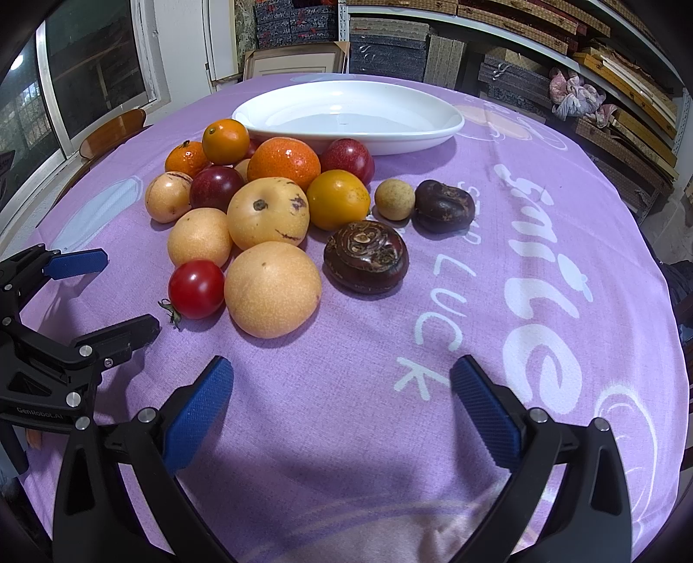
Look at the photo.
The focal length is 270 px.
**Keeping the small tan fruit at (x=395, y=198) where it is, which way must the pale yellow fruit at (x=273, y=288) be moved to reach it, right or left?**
right

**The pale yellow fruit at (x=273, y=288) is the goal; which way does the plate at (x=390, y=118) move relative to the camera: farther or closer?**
closer

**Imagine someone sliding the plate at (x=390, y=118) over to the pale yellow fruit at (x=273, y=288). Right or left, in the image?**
left

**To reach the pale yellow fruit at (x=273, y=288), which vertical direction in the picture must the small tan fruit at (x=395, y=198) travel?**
down

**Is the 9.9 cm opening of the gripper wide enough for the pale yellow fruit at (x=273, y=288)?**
yes

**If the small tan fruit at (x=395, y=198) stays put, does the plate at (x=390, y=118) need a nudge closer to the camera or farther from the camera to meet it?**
closer

